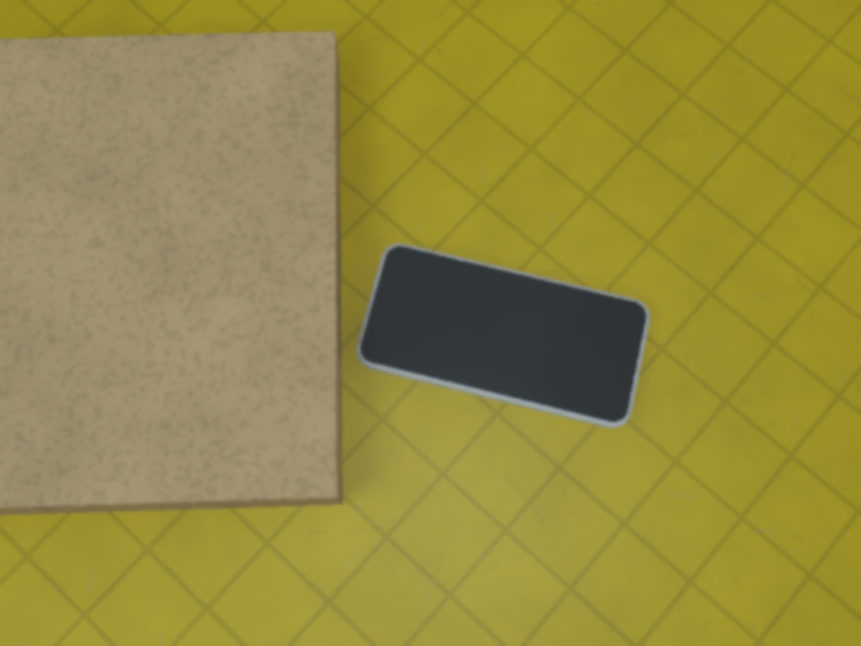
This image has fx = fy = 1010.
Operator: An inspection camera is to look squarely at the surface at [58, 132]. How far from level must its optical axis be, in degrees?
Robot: Approximately 90 deg
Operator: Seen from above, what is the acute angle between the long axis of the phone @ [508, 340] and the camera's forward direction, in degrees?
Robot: Approximately 77 deg
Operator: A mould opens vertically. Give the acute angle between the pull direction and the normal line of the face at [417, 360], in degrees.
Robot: Approximately 0 deg
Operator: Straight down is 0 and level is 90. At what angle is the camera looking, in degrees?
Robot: Approximately 16 deg
